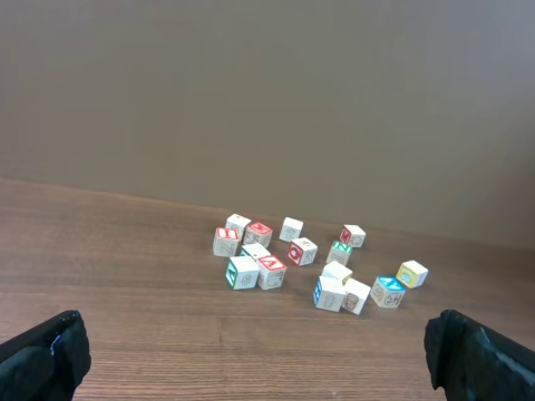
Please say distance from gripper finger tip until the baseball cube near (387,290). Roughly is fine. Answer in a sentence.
The gap from the gripper tips to the baseball cube near (387,290) is around 0.43 metres.
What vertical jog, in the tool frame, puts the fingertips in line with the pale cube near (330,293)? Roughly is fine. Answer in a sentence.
In the end effector's frame, the vertical correction needed to align with the pale cube near (330,293) is 0.23 metres down.
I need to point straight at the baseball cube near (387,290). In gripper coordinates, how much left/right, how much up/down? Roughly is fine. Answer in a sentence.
The alignment correction needed for the baseball cube near (387,290) in gripper coordinates is 0.17 metres right and 0.24 metres down.
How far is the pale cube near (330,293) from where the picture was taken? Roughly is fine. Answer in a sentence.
The pale cube near (330,293) has a depth from the camera of 0.44 metres.
